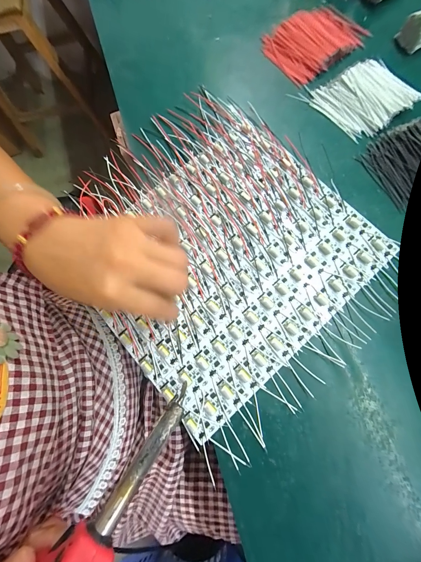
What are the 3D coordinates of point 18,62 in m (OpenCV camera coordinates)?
(-0.914, -1.039, 1.168)

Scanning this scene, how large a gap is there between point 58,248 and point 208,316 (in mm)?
149

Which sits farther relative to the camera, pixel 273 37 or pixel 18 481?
pixel 273 37

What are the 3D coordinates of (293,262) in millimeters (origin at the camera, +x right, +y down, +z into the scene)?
(92, -20, 271)

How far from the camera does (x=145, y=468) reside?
17.4cm

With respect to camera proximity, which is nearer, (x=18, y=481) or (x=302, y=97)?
(x=18, y=481)

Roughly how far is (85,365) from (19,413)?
96 millimetres

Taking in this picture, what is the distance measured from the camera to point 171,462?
1.003 ft

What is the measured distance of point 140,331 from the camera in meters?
0.259

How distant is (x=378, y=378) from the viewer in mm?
244

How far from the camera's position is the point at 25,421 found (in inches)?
7.39

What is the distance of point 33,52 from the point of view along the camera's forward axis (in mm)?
1205

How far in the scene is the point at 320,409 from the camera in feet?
0.778

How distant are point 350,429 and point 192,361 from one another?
16.3cm

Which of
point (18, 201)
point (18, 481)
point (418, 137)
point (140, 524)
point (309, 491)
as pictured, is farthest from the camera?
point (140, 524)

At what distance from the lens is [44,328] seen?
0.252 m

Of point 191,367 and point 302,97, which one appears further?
point 302,97

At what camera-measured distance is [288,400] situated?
0.240m

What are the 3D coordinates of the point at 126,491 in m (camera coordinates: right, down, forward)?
(-0.056, 0.141, 0.164)

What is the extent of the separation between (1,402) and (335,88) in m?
0.470

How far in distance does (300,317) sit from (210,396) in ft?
0.401

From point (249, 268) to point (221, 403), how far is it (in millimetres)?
141

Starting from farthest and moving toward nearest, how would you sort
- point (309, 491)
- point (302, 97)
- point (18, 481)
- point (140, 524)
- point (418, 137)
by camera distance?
point (140, 524) → point (302, 97) → point (418, 137) → point (309, 491) → point (18, 481)
